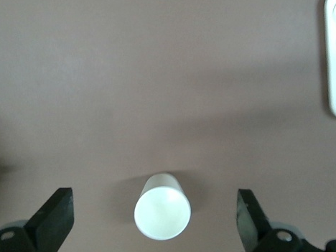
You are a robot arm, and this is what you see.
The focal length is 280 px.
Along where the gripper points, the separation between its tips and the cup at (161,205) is 20 centimetres.
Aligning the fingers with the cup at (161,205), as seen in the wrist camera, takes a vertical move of 10 centimetres down.
